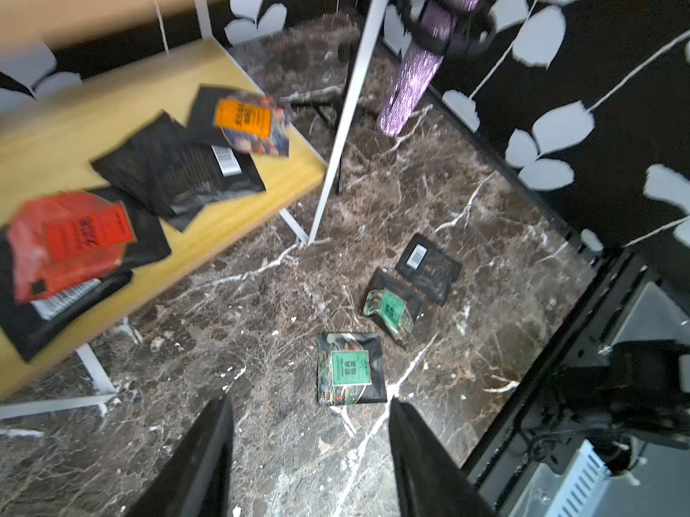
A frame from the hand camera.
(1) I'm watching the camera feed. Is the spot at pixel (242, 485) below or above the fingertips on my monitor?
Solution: below
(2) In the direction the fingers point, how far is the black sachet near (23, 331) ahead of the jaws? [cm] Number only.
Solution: 7.9
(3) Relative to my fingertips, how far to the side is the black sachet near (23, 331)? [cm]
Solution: 18.8 to the left
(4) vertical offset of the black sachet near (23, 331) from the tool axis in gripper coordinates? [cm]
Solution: 3.6 down
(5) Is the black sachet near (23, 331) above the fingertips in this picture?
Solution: yes
